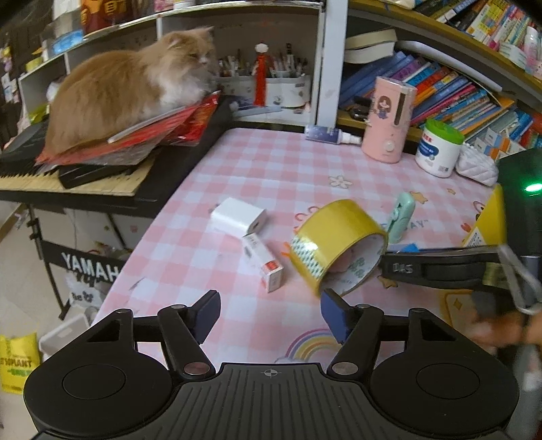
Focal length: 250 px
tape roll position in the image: (334, 242)
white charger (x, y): (237, 221)
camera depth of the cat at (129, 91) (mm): 381
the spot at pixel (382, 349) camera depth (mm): 201
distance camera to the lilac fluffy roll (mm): Lilac fluffy roll not visible
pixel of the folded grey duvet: Not found
